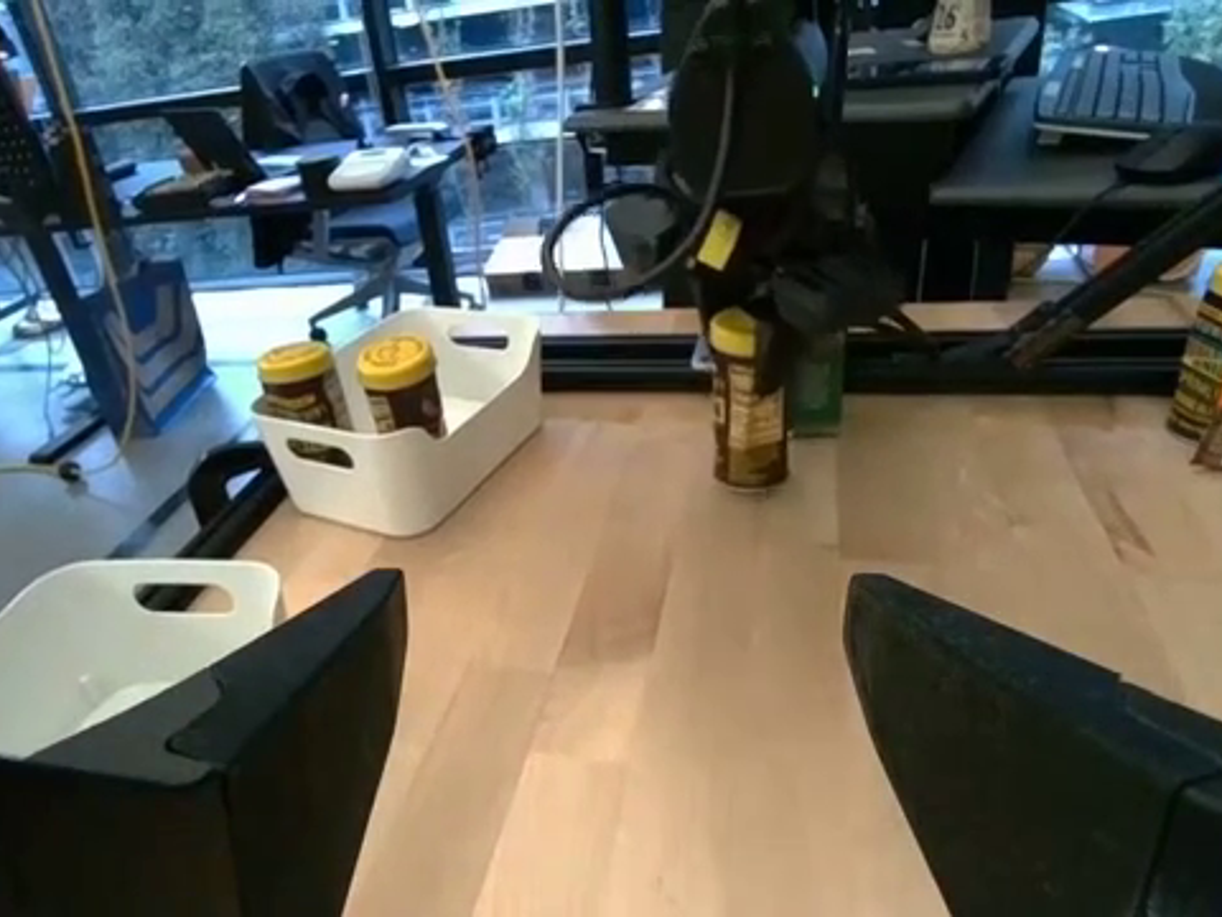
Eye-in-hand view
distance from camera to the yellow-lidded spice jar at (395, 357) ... 51.1 centimeters.
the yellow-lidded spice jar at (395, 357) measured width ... 4.3 centimeters.
